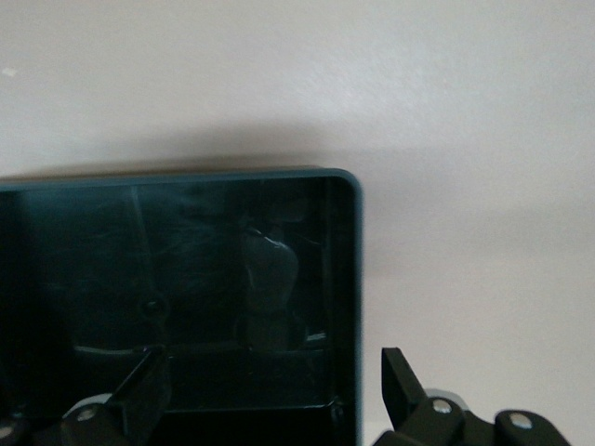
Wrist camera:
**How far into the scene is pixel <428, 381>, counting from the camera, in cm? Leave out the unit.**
33.5

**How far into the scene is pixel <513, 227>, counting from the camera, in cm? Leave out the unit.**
29.5

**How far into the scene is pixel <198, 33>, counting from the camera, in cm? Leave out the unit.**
25.8

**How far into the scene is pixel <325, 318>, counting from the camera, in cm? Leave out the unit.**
31.3

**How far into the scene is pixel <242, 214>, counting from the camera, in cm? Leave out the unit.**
28.9

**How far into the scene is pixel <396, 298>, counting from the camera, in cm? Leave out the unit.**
31.2

